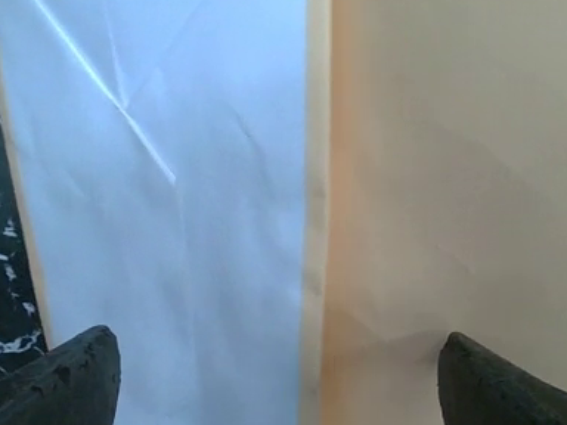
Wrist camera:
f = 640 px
Please report the distance between the lens and the spot at pixel x=191, y=102.
A: 84mm B: 162mm
Answer: B
What's the distance from my viewpoint to the spot at pixel x=356, y=183?
A: 77mm B: 153mm
Answer: B
Compute the depth of the spot at pixel x=225, y=149 in camera coordinates.
A: 307mm B: 161mm C: 85mm
Answer: B
Please estimate how far the spot at pixel x=183, y=117 lies from the spot at pixel x=179, y=288.
A: 27mm B: 83mm C: 145mm D: 48mm
Answer: D
How far does the spot at pixel x=183, y=117 lie from the point of view of this shot?
A: 163mm B: 88mm C: 304mm D: 564mm
Answer: A
Report the depth value at the spot at pixel x=30, y=347.
A: 235mm B: 369mm C: 580mm
Answer: A
Tell me how far into the scene the spot at pixel x=169, y=170 sits, measured from the camera.
A: 356mm B: 169mm C: 1575mm D: 749mm
Answer: B
Please report the distance between the lens and the spot at pixel x=179, y=288.
A: 385mm B: 178mm
Answer: B
